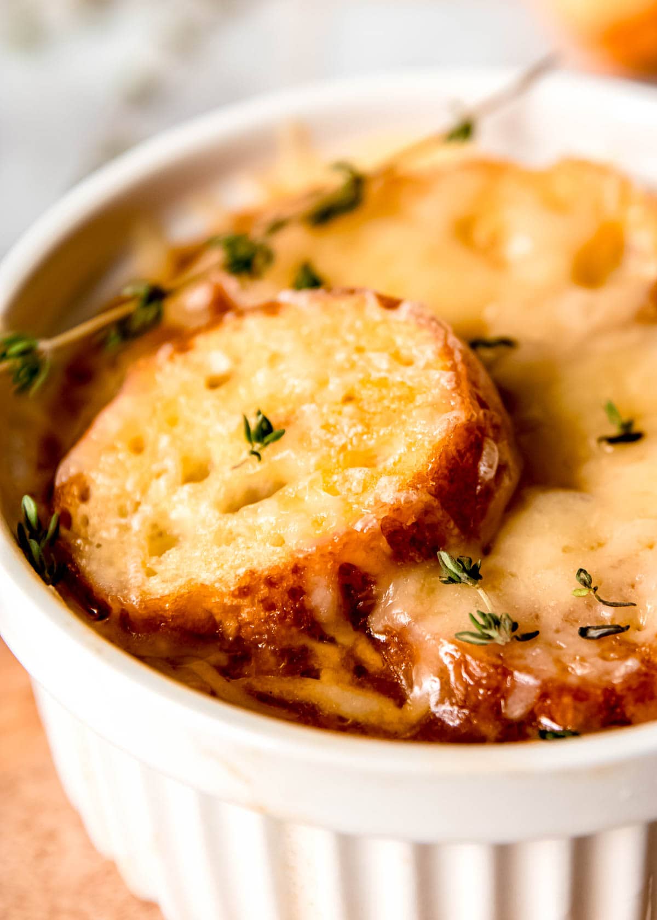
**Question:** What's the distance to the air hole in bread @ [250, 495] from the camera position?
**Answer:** 21.3 cm

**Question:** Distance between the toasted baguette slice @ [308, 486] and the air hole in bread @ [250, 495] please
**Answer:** 0.9 cm

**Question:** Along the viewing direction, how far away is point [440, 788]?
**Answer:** 18.1 cm

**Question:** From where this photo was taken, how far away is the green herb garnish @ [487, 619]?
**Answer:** 19.0 cm

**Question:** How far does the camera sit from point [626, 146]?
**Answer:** 27.3 cm

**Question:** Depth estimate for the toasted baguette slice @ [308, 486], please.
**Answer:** 20.7 cm

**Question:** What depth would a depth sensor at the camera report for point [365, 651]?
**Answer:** 20.1 cm

